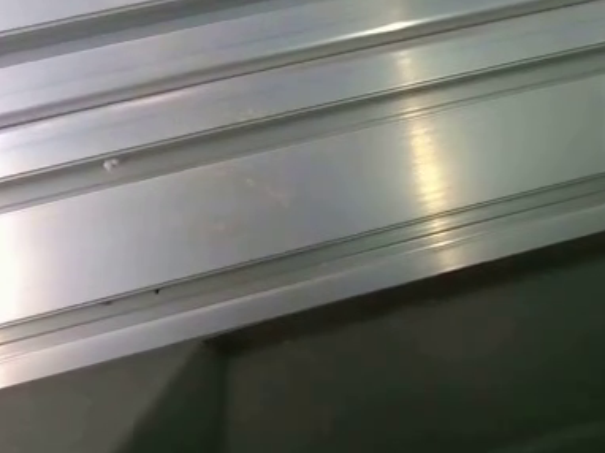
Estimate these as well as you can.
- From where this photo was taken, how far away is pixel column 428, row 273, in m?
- Close to 0.200 metres.
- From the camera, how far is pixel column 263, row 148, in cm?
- 19.1 centimetres from the camera.
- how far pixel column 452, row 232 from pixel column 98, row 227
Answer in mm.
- roughly 109 millimetres
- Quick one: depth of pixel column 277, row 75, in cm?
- Looks like 19.1 centimetres.
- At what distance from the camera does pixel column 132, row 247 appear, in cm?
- The camera is 18.6 centimetres from pixel column 132, row 247.
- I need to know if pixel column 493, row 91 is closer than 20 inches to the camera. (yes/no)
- yes
